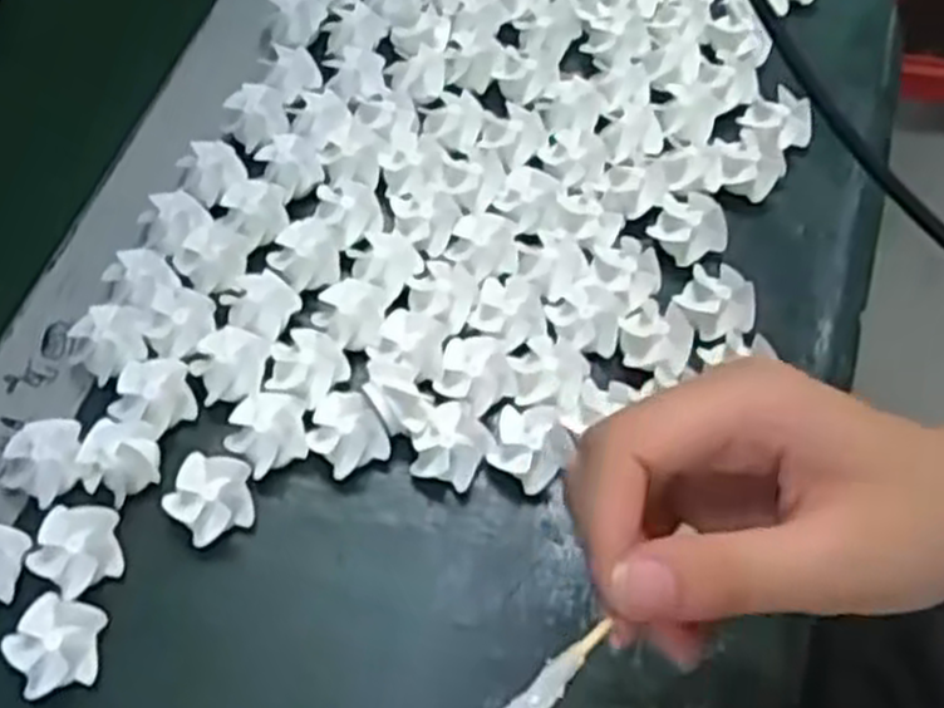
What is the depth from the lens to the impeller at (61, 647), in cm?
36.6
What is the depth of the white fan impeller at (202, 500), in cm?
39.5
